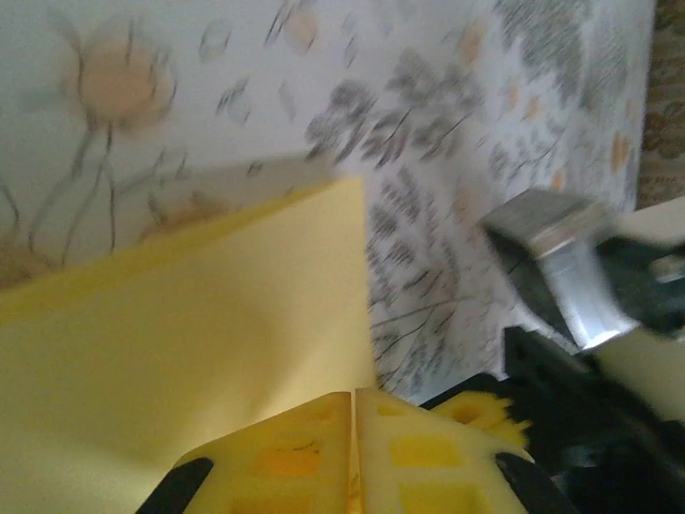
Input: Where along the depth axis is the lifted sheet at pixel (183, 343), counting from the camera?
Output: 91 millimeters
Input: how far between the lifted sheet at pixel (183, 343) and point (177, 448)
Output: 24 millimeters
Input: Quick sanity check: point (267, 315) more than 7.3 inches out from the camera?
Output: No
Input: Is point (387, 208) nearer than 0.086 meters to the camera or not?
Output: No
